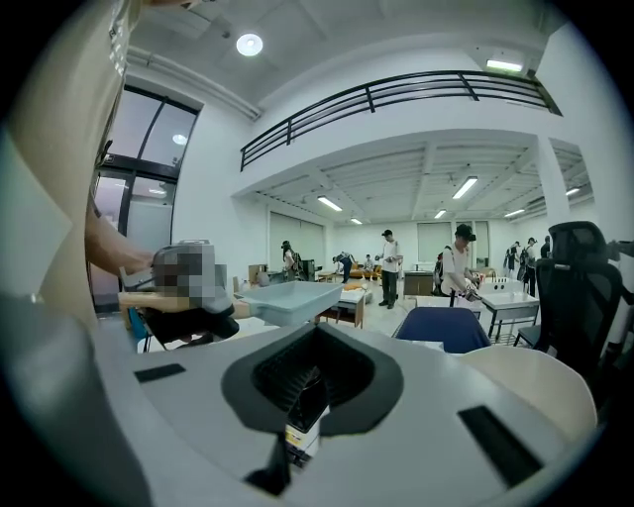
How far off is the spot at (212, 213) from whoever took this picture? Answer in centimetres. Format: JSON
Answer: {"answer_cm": 270.4}
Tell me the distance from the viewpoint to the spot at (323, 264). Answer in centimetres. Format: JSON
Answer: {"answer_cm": 635.7}
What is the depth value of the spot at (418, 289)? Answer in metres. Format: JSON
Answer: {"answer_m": 3.341}
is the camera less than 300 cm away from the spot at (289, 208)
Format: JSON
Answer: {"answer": false}
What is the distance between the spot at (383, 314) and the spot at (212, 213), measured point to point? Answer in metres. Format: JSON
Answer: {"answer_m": 4.150}
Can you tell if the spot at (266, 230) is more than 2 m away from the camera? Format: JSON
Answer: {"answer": true}
